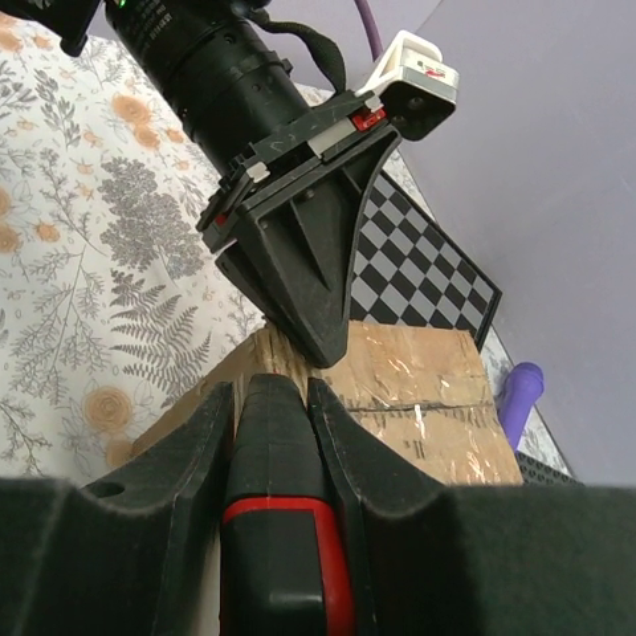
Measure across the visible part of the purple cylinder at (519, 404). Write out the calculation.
Real size ~ 4.0 cm
Edges: (501, 395), (530, 409)
Apparent size = sqrt((530 - 501)**2 + (409 - 395)**2) = 32 px
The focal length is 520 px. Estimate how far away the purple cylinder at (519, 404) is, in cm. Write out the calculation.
Distance = focal length * real size / apparent size = 520 * 4.0 / 32 = 65.0 cm
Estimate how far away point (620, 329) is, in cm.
67.6
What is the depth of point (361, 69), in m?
0.908
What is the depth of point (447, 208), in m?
0.857
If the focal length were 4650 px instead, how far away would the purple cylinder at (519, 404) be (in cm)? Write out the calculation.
Distance = focal length * real size / apparent size = 4650 * 4.0 / 32 = 581.2 cm
